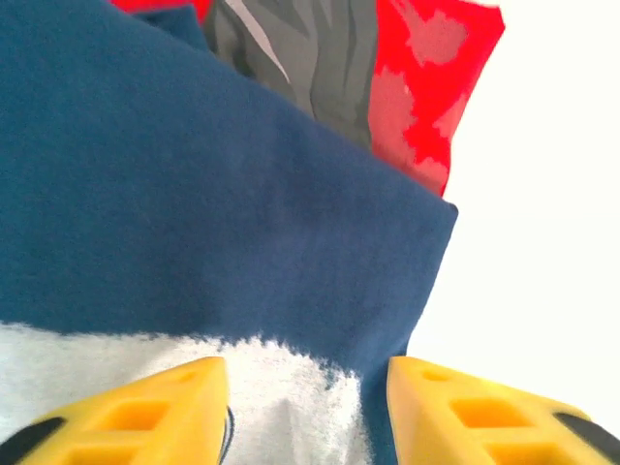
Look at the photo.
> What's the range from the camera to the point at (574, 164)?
0.206 meters, roughly.
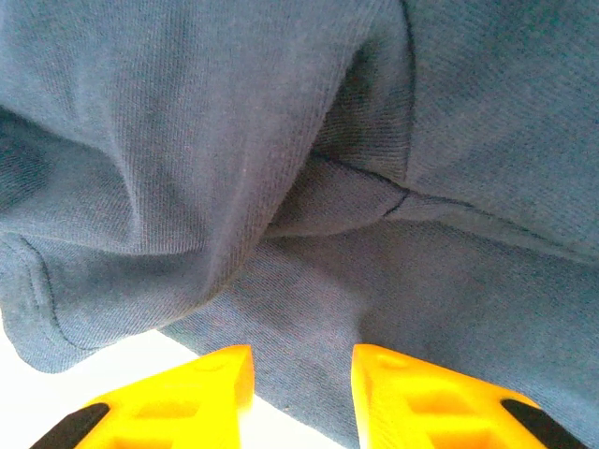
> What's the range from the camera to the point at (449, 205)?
0.070 meters, roughly.
